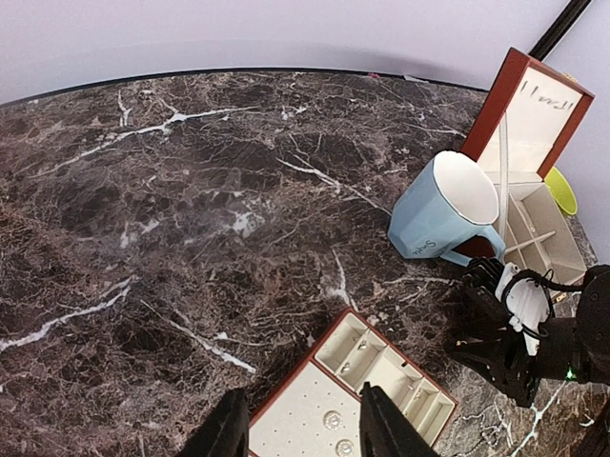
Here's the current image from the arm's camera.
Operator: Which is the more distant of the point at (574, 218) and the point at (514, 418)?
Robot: The point at (574, 218) is more distant.
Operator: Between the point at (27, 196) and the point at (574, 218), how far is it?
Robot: About 92.6 cm apart.
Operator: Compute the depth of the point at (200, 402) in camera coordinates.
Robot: Roughly 23.4 cm from the viewpoint.
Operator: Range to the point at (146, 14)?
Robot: Maybe 31.9 cm.
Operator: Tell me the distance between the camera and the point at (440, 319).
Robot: 33.0 cm.
